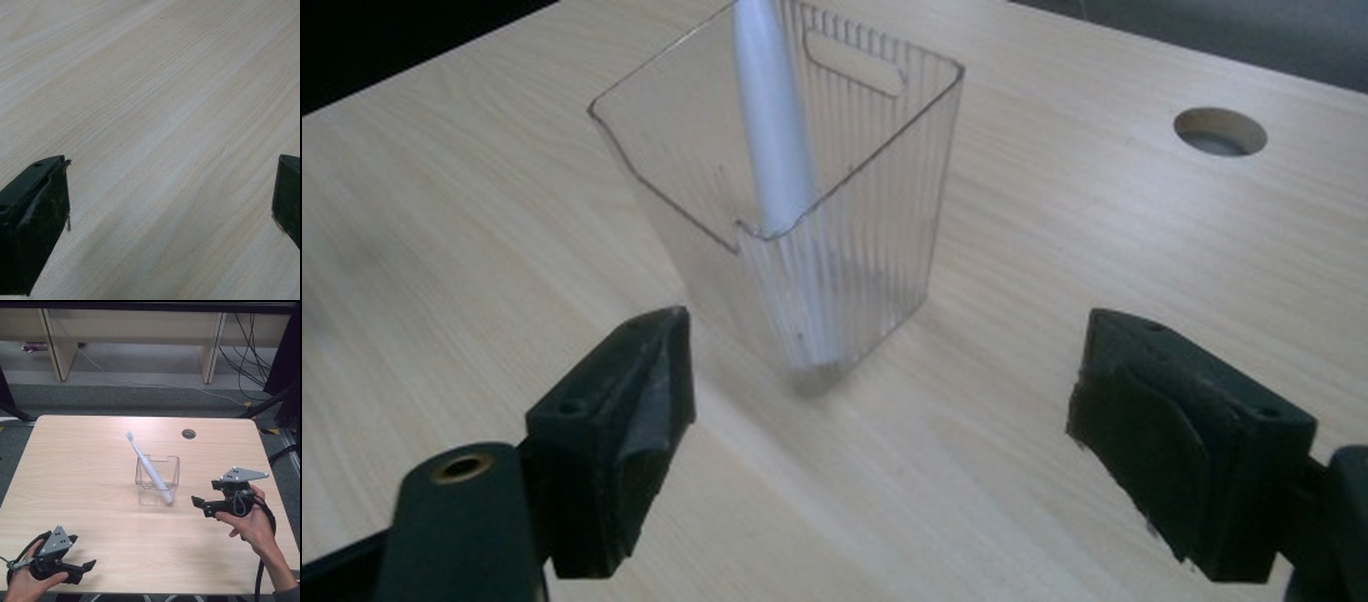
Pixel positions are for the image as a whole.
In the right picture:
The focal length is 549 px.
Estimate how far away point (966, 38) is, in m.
0.412
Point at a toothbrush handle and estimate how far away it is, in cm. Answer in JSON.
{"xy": [773, 128], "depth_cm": 21.4}
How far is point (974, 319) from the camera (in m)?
0.256
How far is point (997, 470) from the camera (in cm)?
21.3
